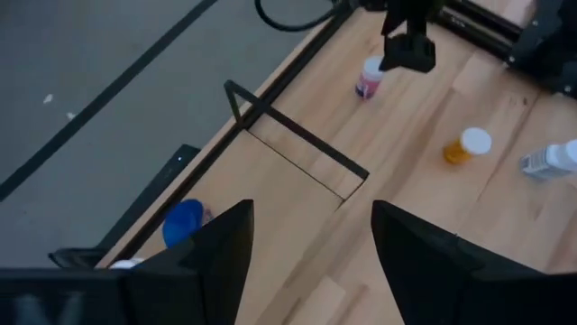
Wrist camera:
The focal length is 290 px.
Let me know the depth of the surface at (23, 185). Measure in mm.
1384 mm
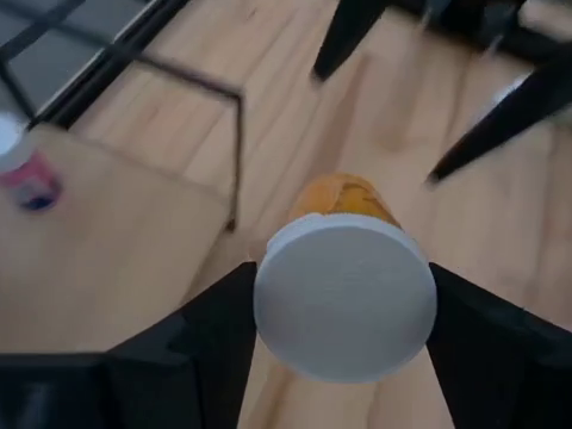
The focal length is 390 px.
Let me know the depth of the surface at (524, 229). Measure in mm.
430 mm
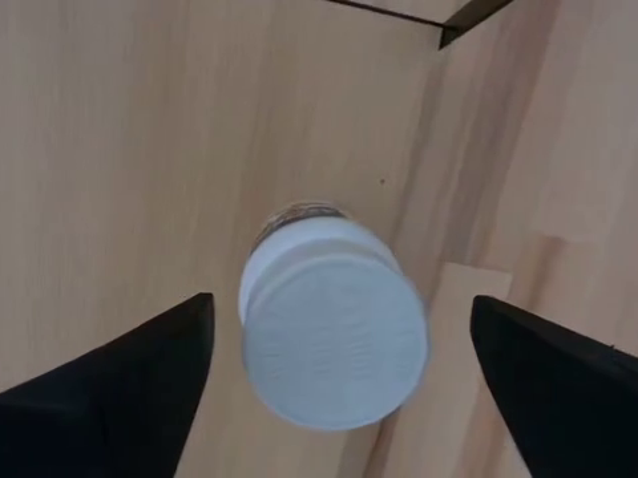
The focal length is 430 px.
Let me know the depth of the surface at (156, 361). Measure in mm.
72 mm
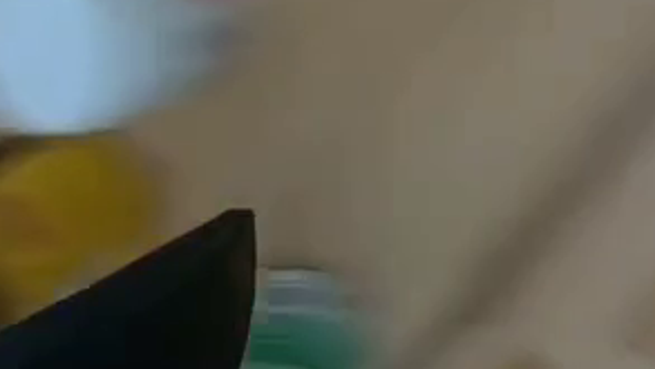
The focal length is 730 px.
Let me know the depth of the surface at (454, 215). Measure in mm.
280 mm
